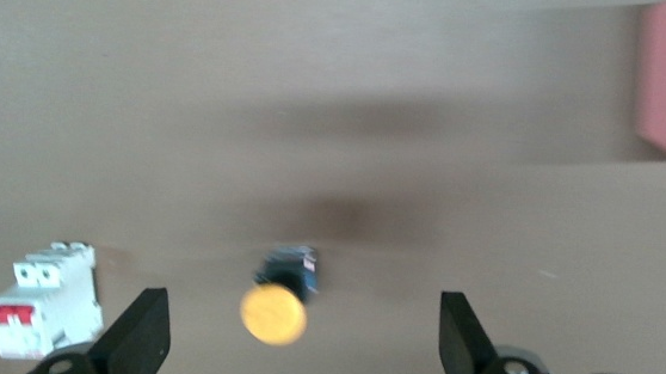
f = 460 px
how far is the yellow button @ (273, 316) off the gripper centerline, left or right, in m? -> Left by 0.029 m
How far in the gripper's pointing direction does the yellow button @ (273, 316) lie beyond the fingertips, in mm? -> Roughly 117 mm
